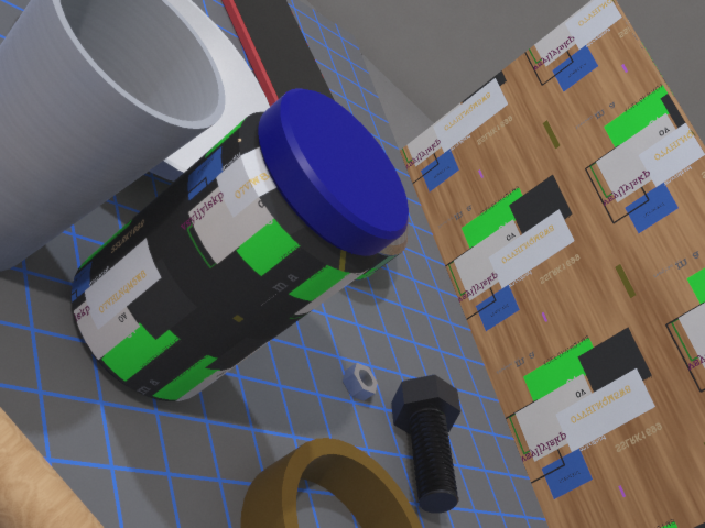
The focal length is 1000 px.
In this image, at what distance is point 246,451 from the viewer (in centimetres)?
42.4

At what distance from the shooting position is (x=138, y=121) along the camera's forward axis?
31.3 centimetres

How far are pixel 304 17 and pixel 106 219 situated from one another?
0.358 m

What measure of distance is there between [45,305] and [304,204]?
0.119 m

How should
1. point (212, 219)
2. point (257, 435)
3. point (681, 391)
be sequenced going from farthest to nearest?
point (681, 391), point (257, 435), point (212, 219)

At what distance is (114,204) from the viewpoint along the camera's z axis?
45.0 cm

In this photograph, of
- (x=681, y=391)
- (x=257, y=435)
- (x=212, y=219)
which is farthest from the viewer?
(x=681, y=391)

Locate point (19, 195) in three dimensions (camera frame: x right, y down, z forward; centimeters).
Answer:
(-11.2, -2.3, 33.7)

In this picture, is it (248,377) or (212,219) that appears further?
(248,377)

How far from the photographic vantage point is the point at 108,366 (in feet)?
1.246

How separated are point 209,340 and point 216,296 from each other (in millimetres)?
22

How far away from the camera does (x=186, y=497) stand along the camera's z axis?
38.3cm

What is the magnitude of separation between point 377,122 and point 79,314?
399 mm

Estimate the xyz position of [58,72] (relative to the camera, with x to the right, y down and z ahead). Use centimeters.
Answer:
(-9.0, -5.9, 30.7)

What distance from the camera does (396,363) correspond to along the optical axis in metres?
0.562

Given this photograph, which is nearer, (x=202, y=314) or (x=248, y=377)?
(x=202, y=314)

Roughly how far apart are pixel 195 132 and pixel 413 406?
233 mm

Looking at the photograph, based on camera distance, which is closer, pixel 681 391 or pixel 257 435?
pixel 257 435

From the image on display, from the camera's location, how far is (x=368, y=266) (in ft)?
1.200

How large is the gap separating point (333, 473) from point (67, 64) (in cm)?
22.2

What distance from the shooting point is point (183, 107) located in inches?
14.24

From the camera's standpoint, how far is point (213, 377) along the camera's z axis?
39.4cm

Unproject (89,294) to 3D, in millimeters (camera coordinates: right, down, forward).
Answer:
(-100, 12, 380)
